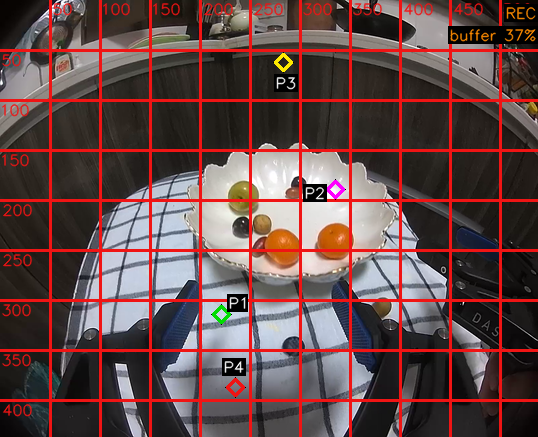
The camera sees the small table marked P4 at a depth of 15.4 cm.
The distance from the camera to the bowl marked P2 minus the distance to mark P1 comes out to 12.8 cm.
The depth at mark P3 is 45.0 cm.
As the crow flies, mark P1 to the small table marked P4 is 8.5 cm.
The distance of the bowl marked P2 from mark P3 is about 42.9 cm.
